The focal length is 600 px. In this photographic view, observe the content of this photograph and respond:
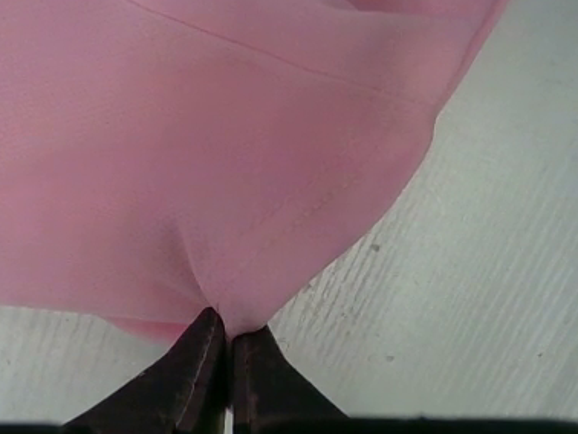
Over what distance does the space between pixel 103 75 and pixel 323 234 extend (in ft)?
0.264

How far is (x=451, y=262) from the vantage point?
0.199 m

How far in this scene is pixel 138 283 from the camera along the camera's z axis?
0.595ft

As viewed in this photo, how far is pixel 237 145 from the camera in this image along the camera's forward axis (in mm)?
179

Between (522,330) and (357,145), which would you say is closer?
(357,145)

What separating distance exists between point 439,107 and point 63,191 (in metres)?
0.116

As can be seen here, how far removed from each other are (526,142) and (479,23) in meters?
0.040

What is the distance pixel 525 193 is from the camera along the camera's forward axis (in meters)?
0.198

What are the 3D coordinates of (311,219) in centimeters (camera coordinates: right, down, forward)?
(0.7, 0.1, 18.6)

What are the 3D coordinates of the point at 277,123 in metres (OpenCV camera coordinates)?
(-0.004, -0.028, 0.179)

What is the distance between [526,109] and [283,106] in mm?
77

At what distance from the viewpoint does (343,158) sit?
0.604ft

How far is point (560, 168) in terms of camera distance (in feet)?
0.650

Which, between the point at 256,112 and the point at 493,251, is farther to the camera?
the point at 493,251

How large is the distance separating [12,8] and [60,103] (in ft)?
0.092

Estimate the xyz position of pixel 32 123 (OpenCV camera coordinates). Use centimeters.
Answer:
(-7.4, -2.7, 17.0)

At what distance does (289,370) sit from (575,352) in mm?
152

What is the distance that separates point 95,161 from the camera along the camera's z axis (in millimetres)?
174

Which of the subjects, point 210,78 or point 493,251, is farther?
point 493,251

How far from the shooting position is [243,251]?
18.1 centimetres

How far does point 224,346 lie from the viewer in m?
0.118
